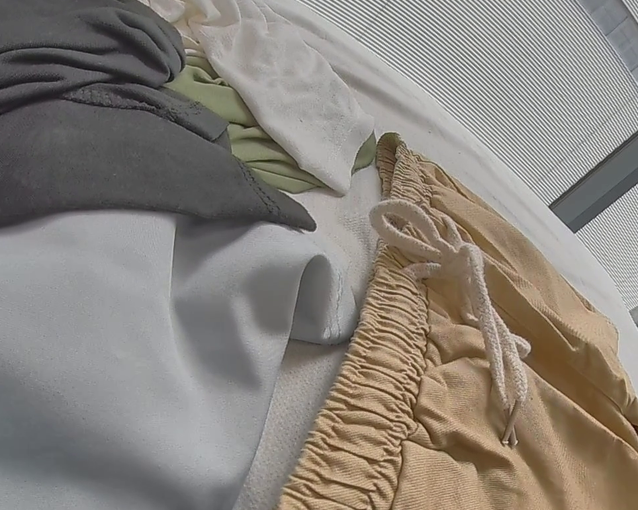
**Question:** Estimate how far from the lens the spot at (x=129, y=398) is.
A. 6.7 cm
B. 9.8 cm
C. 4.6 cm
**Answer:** A

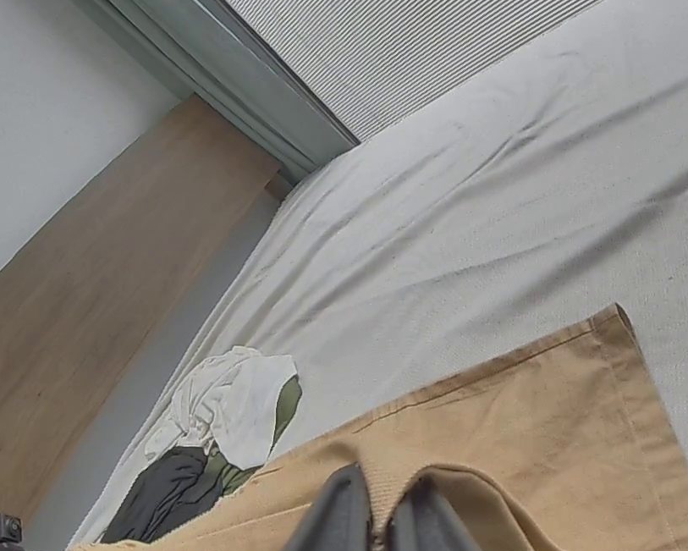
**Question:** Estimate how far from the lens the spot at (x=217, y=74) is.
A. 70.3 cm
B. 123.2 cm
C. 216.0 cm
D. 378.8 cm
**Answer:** B

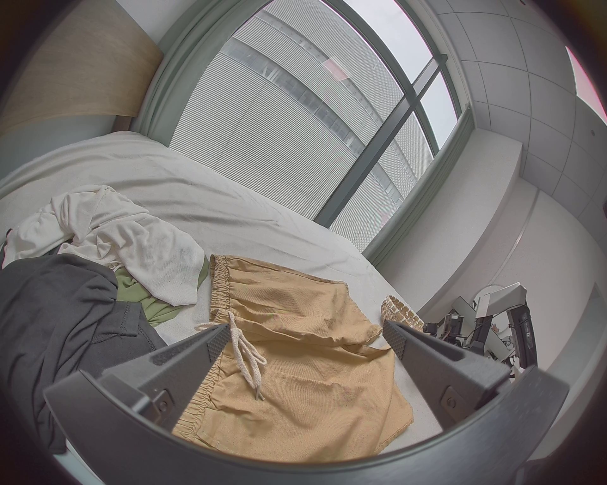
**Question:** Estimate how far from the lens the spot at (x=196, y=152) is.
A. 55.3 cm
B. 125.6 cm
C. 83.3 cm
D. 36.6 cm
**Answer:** C

